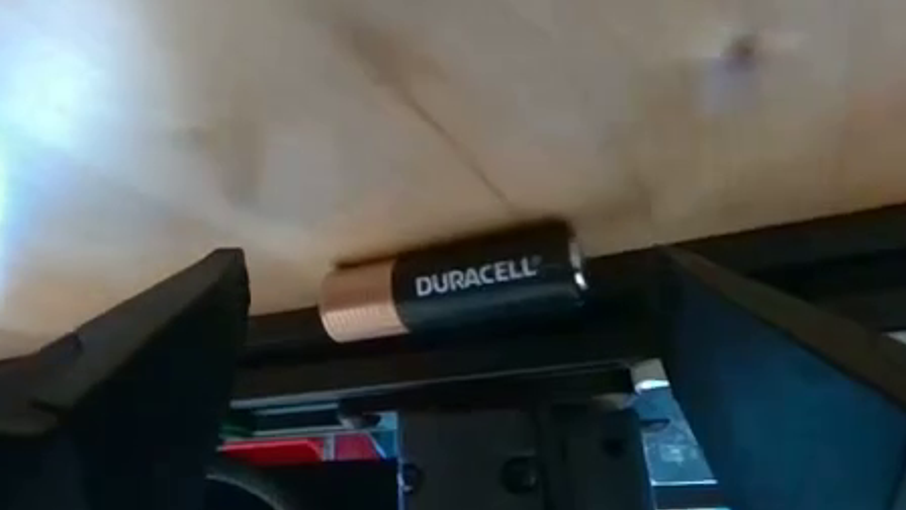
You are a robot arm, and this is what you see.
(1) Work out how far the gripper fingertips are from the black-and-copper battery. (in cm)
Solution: Roughly 1.0 centimeters.
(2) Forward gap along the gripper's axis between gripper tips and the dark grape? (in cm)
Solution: I can't see the dark grape here.
